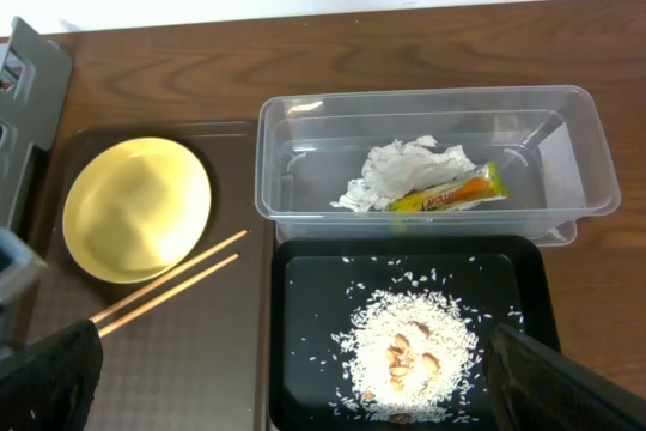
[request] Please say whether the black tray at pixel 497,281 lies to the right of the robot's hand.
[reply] Yep.
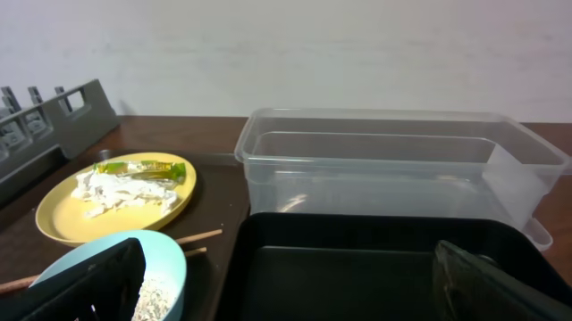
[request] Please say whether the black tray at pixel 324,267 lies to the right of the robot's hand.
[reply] Yep.
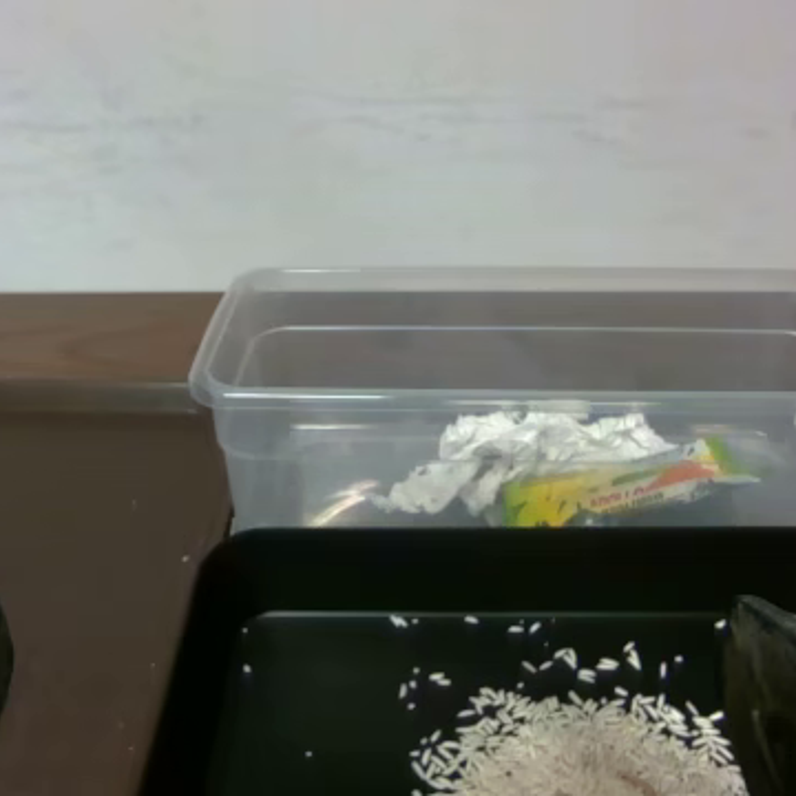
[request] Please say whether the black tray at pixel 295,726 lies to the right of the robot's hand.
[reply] Nope.
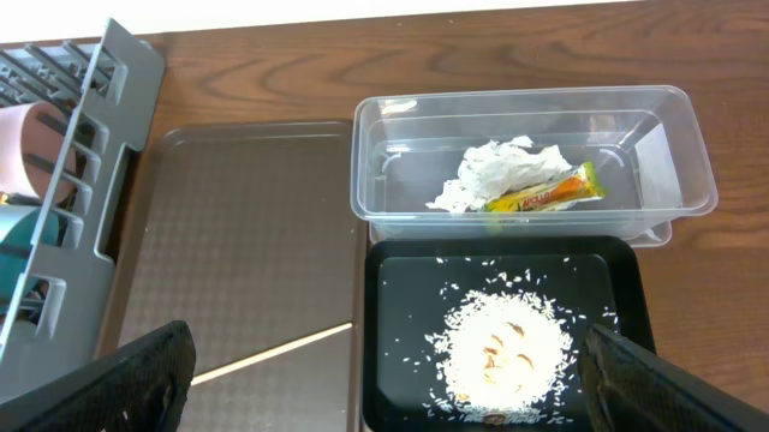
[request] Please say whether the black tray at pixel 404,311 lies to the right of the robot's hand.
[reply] Yep.
